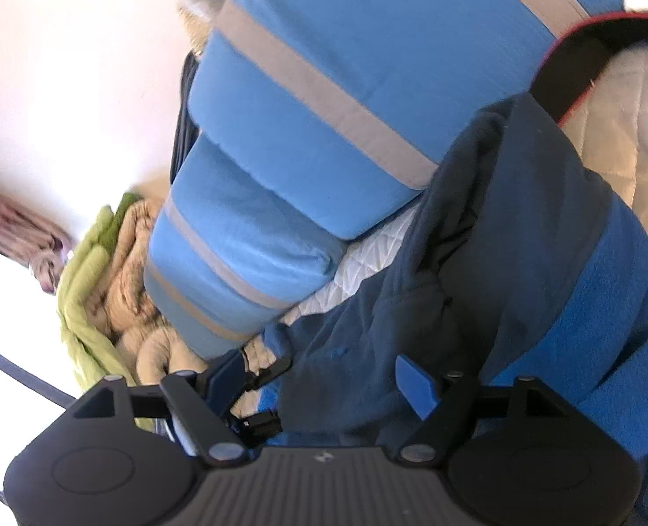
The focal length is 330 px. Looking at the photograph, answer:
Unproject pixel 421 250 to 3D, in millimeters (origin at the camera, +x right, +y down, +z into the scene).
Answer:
(61, -8, 198)

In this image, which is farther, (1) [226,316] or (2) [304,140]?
(1) [226,316]

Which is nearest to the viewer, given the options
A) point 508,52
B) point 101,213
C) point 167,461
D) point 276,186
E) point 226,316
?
point 167,461

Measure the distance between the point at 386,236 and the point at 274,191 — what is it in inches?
6.29

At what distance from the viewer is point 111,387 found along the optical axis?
75 millimetres

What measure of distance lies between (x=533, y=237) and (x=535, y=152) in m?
0.049

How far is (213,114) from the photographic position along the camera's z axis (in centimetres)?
37.6

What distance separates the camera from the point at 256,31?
261 millimetres

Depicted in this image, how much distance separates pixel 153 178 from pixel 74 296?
0.457 metres

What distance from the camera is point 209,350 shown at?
79.5 cm

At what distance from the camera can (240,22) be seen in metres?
0.263

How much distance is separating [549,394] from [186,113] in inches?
24.06

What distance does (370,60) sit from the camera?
0.237m

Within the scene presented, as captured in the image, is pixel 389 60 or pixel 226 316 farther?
pixel 226 316

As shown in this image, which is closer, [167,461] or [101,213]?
[167,461]

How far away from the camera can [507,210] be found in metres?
0.161

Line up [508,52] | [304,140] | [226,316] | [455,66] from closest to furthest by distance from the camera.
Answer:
[508,52] → [455,66] → [304,140] → [226,316]

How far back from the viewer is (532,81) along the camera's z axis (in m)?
0.187

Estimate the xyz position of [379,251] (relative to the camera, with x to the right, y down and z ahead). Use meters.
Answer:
(0.066, -0.014, 0.392)

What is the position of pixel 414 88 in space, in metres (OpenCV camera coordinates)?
(0.074, -0.146, 0.239)

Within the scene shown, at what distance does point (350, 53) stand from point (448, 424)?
27.8 cm

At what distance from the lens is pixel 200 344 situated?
0.786 m

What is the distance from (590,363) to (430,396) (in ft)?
0.260
